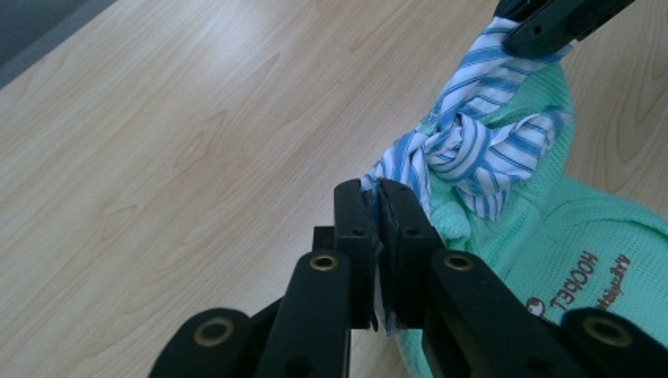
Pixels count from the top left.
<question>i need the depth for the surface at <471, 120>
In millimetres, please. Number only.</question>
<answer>112</answer>
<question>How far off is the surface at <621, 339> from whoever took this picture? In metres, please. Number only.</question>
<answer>0.053</answer>
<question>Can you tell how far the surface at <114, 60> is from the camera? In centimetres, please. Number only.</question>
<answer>30.6</answer>
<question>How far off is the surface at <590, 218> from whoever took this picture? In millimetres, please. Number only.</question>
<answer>217</answer>
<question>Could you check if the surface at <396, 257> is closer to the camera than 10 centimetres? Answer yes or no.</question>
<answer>Yes</answer>
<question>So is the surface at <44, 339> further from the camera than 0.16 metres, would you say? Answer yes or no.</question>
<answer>Yes</answer>
